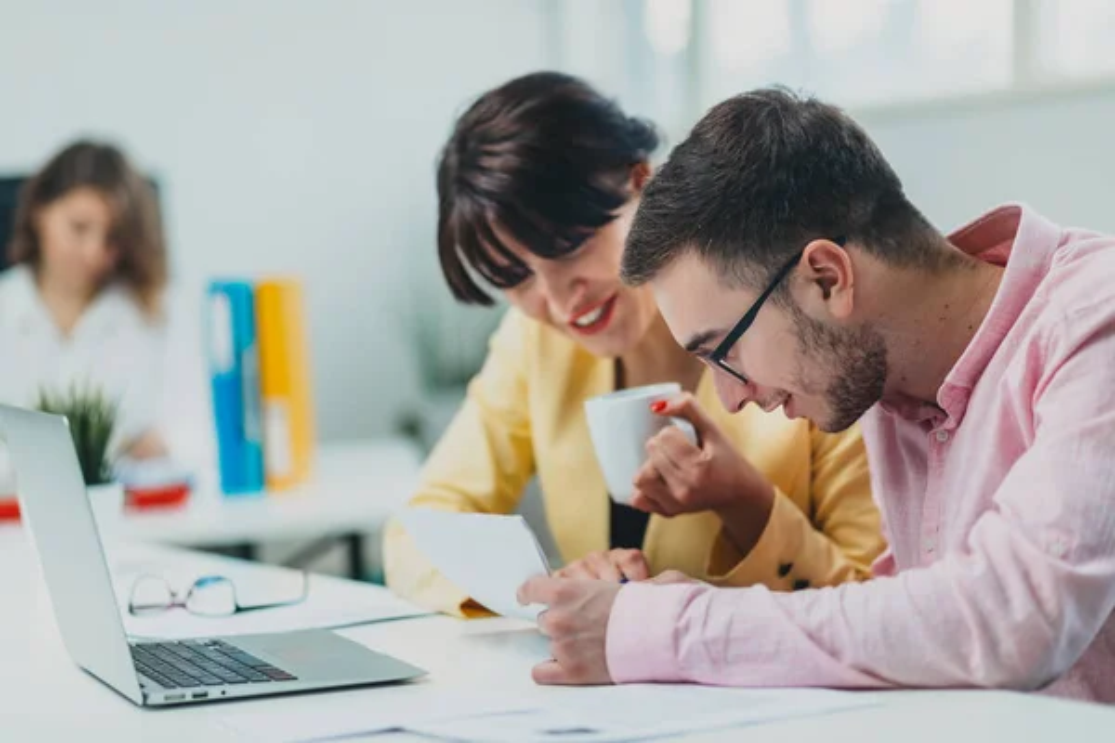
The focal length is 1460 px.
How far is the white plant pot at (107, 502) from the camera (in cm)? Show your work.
Edge pixels: (104, 484), (104, 527)
True size ~ 6.3 cm
Apparent size = 527 - 484 = 43 px
Depth = focal length * true size / apparent size = 1460 * 6.3 / 43 = 213.9 cm
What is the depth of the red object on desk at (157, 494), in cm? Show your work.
Edge pixels: (123, 499), (190, 494)
True size ~ 13.2 cm
Apparent size = sqrt((190 - 123)**2 + (499 - 494)**2) = 67 px
Depth = focal length * true size / apparent size = 1460 * 13.2 / 67 = 287.6 cm
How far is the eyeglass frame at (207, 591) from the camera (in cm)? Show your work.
Edge pixels: (128, 596), (309, 593)
True size ~ 21.6 cm
Apparent size = sqrt((309 - 128)**2 + (596 - 593)**2) = 181 px
Depth = focal length * true size / apparent size = 1460 * 21.6 / 181 = 174.2 cm
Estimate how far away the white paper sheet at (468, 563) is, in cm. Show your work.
Edge pixels: (399, 512), (537, 619)
True size ~ 17.7 cm
Apparent size = sqrt((537 - 399)**2 + (619 - 512)**2) = 175 px
Depth = focal length * true size / apparent size = 1460 * 17.7 / 175 = 147.7 cm
